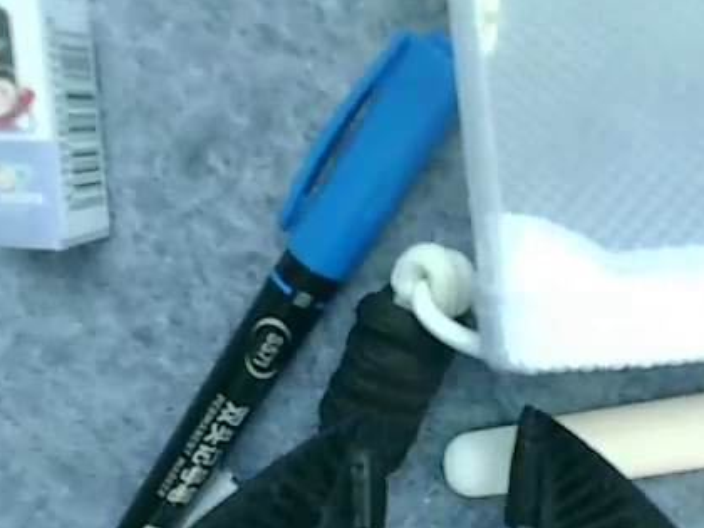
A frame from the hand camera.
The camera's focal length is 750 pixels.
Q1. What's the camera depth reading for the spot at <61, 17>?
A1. Around 4.9 in

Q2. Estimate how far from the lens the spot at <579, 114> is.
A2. Around 4.6 in

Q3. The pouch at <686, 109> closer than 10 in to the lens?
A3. Yes

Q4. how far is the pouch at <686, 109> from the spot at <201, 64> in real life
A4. Around 3.0 in

